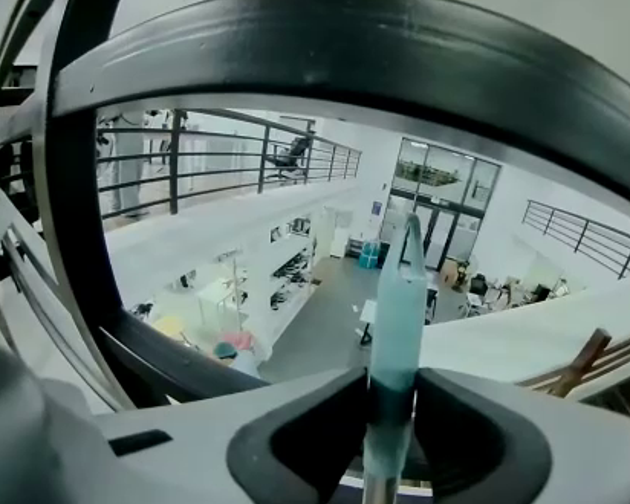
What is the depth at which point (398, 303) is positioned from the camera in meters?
0.091

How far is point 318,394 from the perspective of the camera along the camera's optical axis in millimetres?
79

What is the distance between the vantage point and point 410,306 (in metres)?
0.089

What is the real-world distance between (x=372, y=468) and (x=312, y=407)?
7.8 cm

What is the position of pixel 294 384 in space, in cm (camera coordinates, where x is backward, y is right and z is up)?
(-8.9, -1.1, -5.3)

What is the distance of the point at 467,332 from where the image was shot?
4.904ft

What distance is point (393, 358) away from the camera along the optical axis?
0.091m

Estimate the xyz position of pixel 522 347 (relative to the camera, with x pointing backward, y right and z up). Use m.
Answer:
(-1.324, 1.679, -0.836)

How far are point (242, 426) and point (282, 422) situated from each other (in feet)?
0.038

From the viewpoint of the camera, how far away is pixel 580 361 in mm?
1104

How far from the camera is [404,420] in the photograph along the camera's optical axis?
0.090m

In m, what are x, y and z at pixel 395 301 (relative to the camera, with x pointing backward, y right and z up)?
(-0.092, 0.033, -0.021)

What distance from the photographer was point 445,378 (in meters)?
0.077

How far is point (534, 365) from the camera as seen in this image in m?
1.284

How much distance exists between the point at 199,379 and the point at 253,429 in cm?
11.8
